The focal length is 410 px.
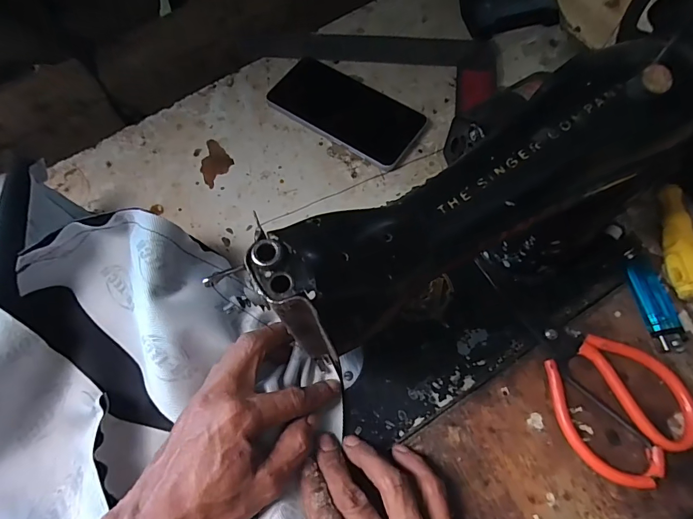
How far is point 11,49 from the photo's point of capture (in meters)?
0.443

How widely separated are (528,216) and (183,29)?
0.508 metres

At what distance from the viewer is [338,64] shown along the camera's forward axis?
47.3 centimetres

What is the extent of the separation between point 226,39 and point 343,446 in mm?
524

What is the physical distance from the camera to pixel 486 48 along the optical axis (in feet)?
1.527

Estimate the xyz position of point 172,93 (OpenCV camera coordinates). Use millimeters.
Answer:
(-233, -223, 551)

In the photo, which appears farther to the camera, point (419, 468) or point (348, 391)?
point (348, 391)

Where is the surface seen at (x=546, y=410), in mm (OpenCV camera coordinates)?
(160, 120, 327)

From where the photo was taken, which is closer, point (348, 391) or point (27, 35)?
point (348, 391)

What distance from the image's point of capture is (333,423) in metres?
0.326

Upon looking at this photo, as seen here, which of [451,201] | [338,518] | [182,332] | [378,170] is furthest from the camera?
[378,170]

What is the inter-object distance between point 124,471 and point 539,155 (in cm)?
35.7

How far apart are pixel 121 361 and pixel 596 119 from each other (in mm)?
390

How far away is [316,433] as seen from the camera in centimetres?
30.9

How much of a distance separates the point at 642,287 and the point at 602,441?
13.6 cm

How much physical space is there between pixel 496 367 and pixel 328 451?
6.03 inches

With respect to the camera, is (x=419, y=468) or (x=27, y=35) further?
(x=27, y=35)

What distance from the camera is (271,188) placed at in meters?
0.421

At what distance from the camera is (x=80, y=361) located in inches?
13.85

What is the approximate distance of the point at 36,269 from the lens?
35.9 cm

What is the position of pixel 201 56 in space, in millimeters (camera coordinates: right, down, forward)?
(-194, -273, 551)

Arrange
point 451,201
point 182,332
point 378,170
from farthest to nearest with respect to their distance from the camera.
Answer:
point 378,170 > point 182,332 > point 451,201

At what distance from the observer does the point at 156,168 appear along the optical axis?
1.440 feet
